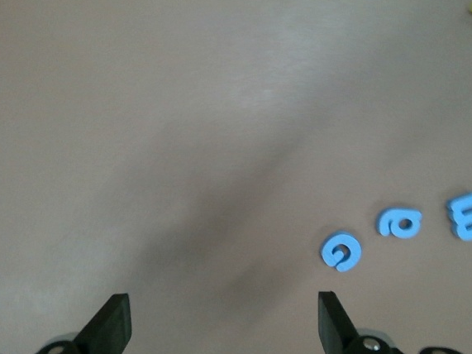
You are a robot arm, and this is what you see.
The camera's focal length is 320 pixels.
Figure out the three-component gripper-frame offset to the blue letter at pixel (469,228). (Unit: m) Number only. Use signs: + is right and up and forward.
[+0.197, +0.009, +0.098]
